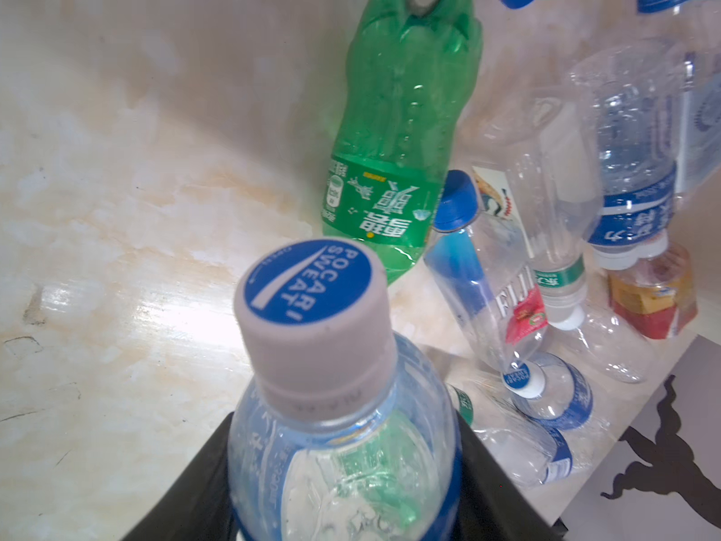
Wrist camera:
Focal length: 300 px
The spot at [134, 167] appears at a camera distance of 13.8 cm.
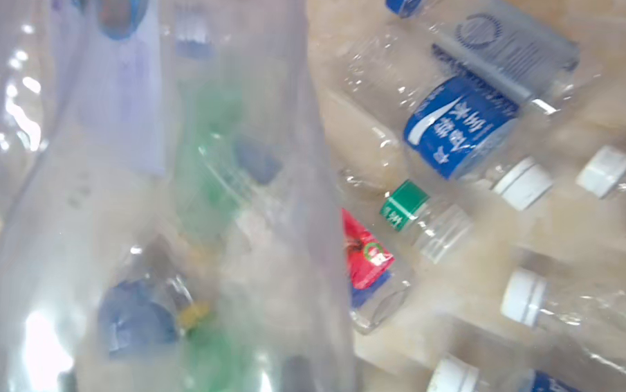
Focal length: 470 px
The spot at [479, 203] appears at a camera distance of 40.7 cm.
